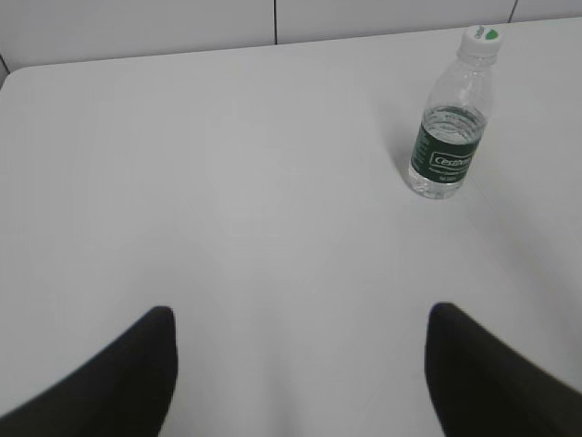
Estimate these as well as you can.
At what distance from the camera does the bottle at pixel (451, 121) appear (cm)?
Approximately 41.8 cm.

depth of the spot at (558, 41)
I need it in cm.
The depth is 70.4 cm.

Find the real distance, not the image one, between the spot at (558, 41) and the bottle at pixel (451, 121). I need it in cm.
My estimate is 43.3 cm.

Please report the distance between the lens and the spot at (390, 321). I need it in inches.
It's 15.7 in away.

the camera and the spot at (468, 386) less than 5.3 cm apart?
No.

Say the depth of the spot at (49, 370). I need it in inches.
Around 14.9 in.

